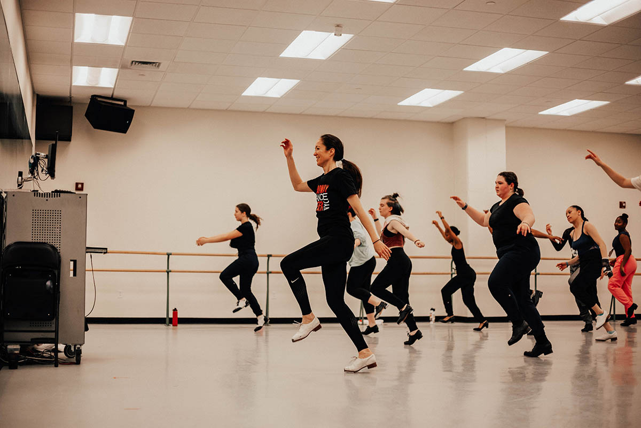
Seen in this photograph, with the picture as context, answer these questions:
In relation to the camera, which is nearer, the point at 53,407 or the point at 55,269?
the point at 53,407

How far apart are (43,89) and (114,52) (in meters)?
2.11

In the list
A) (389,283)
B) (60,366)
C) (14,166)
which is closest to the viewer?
(60,366)

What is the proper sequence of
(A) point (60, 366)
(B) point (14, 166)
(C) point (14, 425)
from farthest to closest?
(B) point (14, 166), (A) point (60, 366), (C) point (14, 425)

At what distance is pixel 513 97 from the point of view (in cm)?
939

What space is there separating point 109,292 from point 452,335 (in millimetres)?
5074

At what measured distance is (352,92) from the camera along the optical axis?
9.19 m

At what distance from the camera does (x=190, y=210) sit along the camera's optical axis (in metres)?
9.95

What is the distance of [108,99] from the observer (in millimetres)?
9344

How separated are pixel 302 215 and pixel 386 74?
309 cm

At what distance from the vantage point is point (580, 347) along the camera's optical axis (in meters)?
6.01

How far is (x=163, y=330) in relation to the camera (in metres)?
7.89

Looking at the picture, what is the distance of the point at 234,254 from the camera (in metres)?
9.77

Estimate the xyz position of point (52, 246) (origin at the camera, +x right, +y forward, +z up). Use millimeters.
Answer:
(-1820, 4344, -223)

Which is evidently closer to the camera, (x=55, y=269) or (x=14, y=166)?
(x=55, y=269)

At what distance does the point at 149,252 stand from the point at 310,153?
3073 millimetres

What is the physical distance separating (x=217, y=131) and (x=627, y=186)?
23.7 feet

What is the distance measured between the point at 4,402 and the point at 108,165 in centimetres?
703

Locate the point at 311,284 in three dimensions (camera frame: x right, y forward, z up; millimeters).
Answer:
(-151, 10320, -1143)

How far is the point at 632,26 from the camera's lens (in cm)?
650

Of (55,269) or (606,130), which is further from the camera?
(606,130)

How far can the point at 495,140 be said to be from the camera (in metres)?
10.8

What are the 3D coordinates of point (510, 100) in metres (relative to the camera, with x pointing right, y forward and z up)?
(2.85, 9.58, 1.70)
